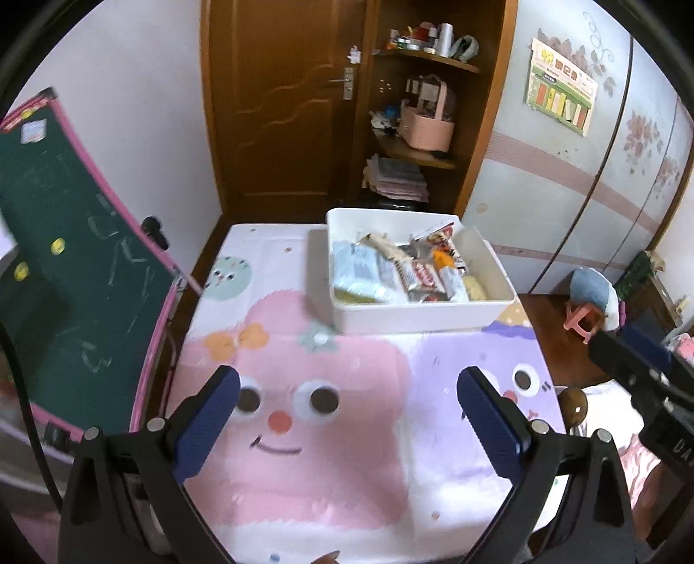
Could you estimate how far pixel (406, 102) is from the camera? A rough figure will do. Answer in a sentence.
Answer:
It's 1.10 metres away.
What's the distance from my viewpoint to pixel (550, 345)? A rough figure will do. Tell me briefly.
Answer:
1.23 metres.
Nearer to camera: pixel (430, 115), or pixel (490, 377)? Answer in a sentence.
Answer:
Pixel (490, 377) is the nearer one.
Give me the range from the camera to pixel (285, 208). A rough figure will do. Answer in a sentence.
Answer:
I'd estimate 1.68 metres.
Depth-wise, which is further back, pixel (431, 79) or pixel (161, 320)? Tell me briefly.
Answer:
Pixel (431, 79), I'd say.
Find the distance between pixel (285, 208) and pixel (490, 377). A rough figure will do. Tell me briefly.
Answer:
Somewhere around 1.60 metres.
